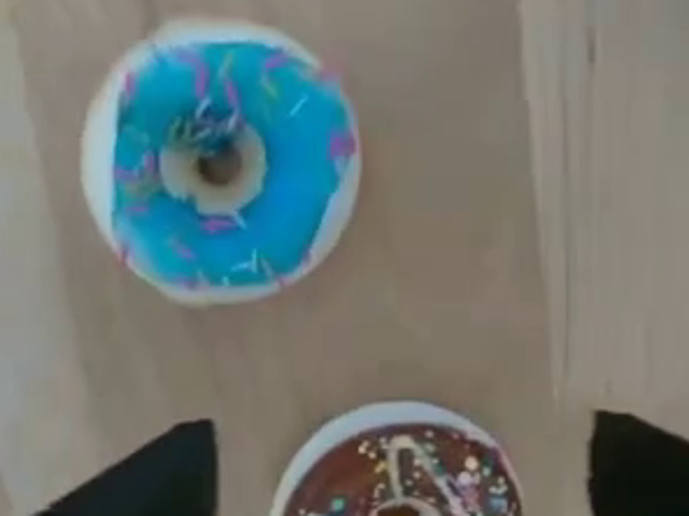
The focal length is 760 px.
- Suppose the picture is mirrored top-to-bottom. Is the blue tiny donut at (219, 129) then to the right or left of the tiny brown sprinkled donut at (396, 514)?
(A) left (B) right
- (A) left
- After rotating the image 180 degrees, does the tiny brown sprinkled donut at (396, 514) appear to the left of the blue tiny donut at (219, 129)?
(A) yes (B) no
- (A) yes
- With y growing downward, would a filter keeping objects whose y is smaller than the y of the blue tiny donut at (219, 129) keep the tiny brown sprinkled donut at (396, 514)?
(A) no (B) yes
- (A) no
